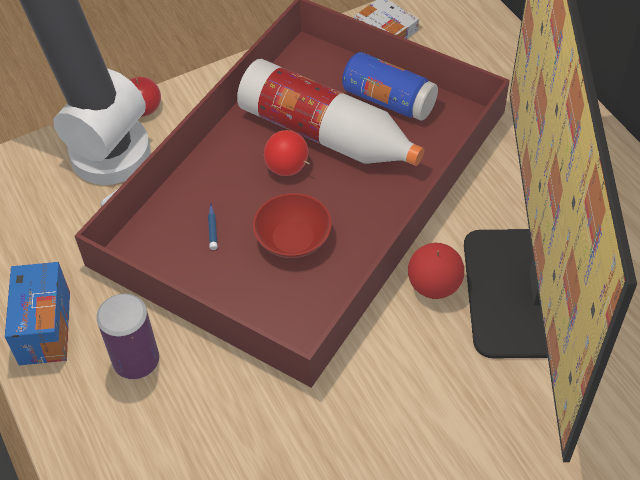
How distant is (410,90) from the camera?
5.570 feet

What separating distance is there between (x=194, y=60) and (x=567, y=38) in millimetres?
1897

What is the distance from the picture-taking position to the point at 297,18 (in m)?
1.85

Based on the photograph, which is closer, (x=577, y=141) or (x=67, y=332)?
(x=577, y=141)

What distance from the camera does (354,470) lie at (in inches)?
54.40

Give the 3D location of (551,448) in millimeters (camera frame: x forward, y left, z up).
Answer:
(1394, -303, -273)

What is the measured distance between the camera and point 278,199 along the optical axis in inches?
63.47

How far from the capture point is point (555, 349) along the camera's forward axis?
1.32m

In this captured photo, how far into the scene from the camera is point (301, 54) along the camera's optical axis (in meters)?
1.84

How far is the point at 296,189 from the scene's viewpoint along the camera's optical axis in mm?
1664

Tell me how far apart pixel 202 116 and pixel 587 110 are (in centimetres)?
74.2

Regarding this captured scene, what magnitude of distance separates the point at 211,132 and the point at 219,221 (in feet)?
0.61

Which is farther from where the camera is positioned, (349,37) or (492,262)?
(349,37)

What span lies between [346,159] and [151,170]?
309mm

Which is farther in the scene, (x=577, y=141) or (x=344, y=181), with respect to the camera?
(x=344, y=181)

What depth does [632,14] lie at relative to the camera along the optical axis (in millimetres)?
1593

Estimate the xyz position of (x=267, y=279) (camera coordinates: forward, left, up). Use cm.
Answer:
(156.2, 7.7, -5.8)
